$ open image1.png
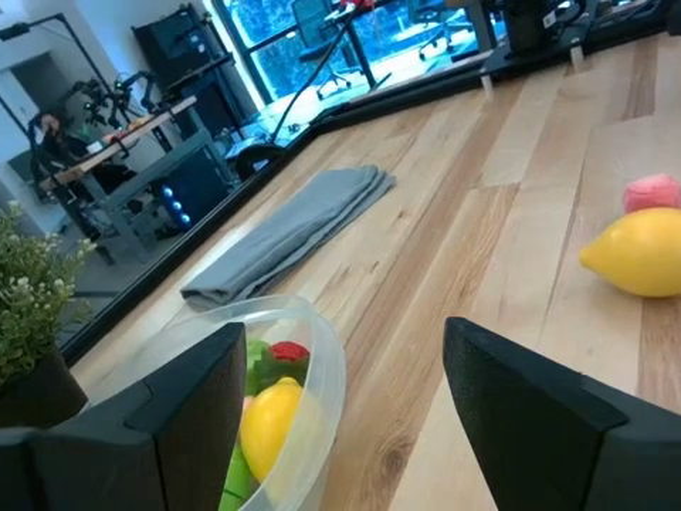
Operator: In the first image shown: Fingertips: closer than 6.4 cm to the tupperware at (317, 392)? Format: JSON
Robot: {"answer": false}
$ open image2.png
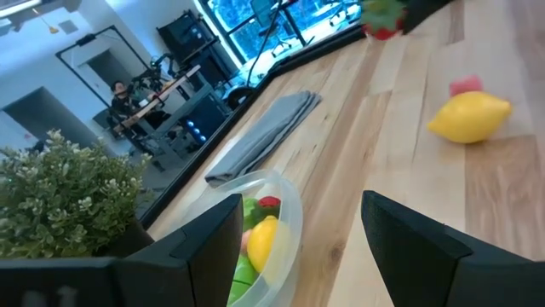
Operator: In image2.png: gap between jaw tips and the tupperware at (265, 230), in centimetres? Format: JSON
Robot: {"answer_cm": 14.3}
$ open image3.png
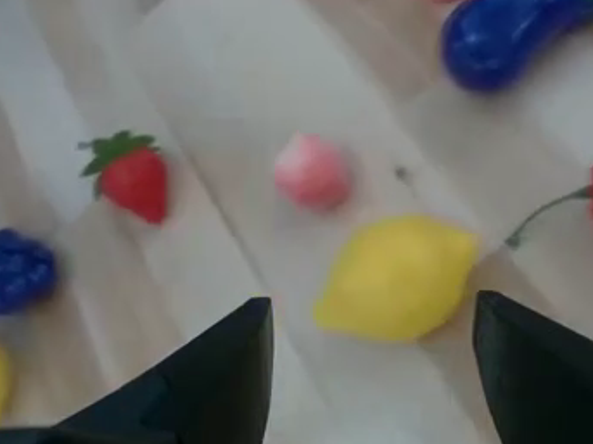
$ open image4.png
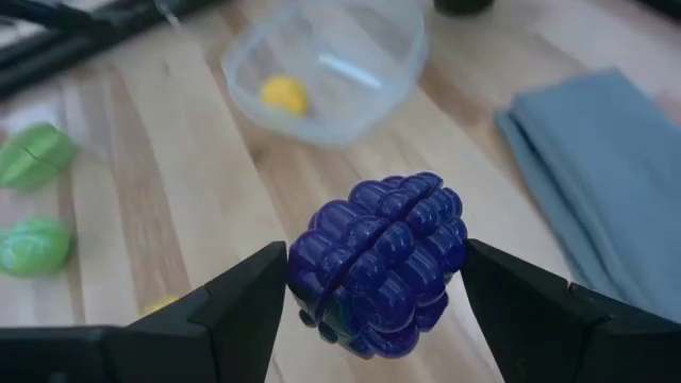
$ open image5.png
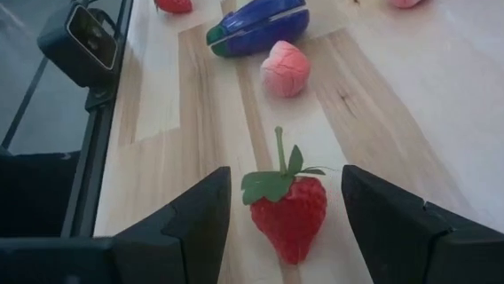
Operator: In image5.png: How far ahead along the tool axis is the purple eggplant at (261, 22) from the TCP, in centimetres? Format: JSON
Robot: {"answer_cm": 10.4}
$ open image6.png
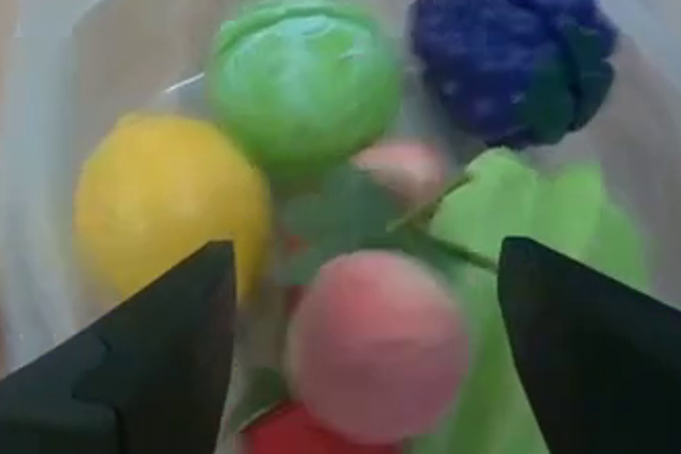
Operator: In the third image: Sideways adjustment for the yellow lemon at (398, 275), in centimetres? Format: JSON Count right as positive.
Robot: {"right_cm": 1.6}
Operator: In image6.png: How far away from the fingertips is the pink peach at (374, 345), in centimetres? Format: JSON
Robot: {"answer_cm": 1.9}
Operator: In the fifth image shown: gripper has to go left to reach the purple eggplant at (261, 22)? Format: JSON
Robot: {"answer": true}
